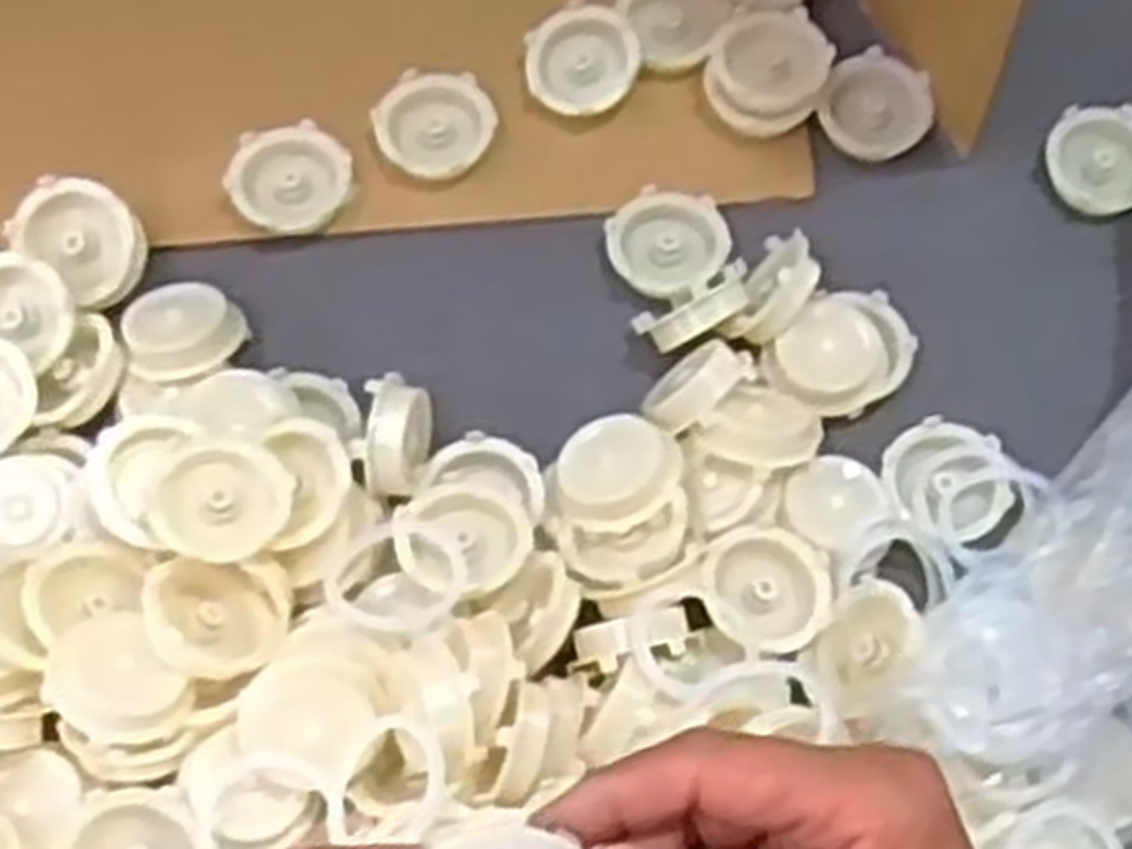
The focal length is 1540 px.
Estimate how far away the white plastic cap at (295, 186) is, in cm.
75.1
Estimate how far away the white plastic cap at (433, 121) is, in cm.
77.1
